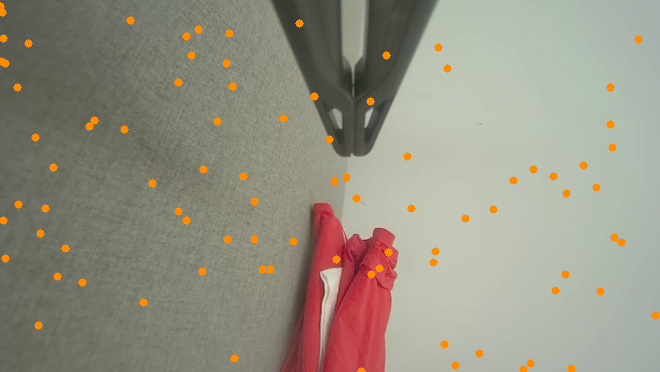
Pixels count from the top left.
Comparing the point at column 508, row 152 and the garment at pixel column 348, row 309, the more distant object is the point at column 508, row 152.
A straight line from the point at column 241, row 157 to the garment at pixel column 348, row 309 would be 5.7 inches long.
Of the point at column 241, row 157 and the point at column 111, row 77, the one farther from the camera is the point at column 241, row 157.
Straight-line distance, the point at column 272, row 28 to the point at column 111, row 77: 5.4 inches.
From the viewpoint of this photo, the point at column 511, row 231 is 19.9 inches away.
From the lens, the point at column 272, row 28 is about 9.1 inches away.
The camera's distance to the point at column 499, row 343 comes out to 17.3 inches.
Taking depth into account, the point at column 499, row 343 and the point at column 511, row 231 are 7.1 inches apart.
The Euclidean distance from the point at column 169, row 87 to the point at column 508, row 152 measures 23.3 inches.
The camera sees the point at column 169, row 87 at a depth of 6.0 inches.
